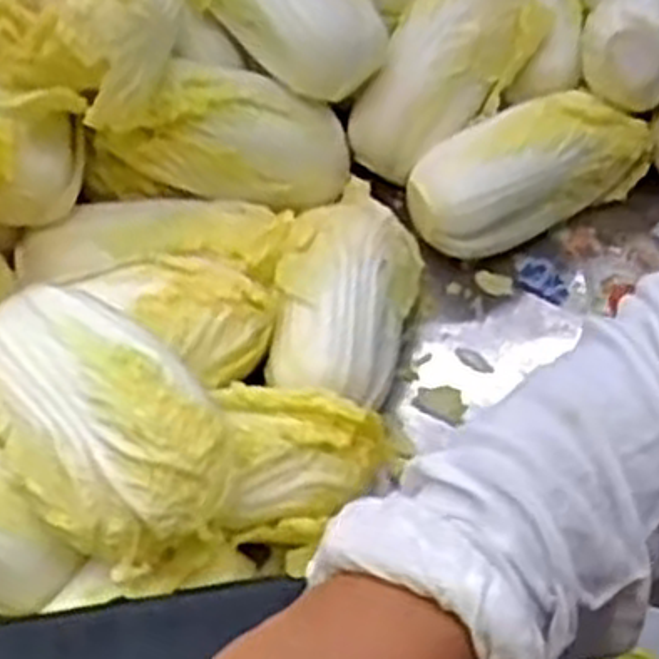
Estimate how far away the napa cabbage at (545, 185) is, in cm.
71.8
